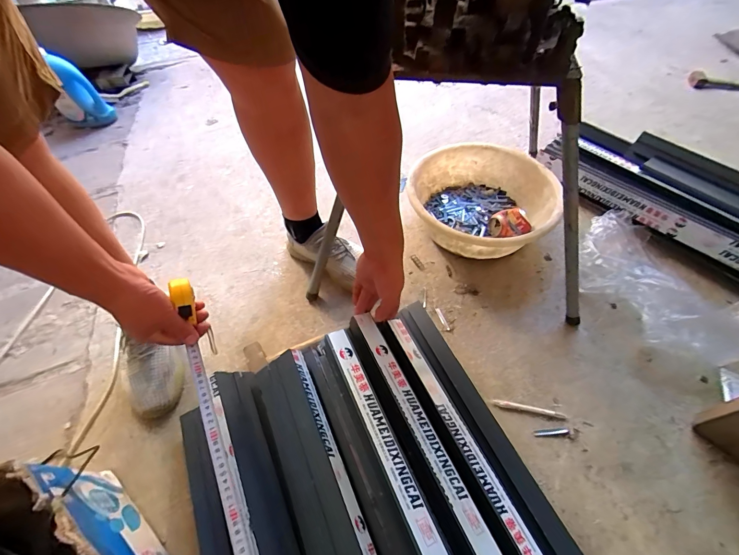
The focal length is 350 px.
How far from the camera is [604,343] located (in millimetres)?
768

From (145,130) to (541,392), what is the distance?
158.4 cm

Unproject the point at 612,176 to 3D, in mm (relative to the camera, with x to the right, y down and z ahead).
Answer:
(651, -270, 931)

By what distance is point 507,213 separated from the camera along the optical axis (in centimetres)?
95.1

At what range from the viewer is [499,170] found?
39.50 inches

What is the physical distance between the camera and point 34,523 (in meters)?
0.531

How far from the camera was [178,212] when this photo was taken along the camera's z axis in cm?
105.0

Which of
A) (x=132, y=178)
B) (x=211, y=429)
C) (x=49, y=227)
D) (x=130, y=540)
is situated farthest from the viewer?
(x=132, y=178)

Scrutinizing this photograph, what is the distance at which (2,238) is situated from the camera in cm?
32.9

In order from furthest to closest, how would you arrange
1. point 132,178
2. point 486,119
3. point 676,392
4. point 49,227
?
point 486,119
point 132,178
point 676,392
point 49,227

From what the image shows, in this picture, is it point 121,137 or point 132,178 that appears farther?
point 121,137

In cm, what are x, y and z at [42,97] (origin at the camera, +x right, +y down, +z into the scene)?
(-43.0, -23.7, 45.7)

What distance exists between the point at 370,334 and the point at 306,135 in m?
0.394

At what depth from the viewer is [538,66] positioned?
555 mm

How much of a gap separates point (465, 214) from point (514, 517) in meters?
0.693

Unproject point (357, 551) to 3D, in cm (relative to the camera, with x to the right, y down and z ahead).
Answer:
(-1.7, 37.9, 48.0)

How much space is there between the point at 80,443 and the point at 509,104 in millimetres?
1631

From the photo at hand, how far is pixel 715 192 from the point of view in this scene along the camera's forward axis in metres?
0.869

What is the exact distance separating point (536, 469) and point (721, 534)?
0.965ft

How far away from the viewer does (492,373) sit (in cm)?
73.5

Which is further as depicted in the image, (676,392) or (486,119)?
(486,119)

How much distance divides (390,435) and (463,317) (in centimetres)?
36.0

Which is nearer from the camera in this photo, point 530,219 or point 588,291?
point 588,291
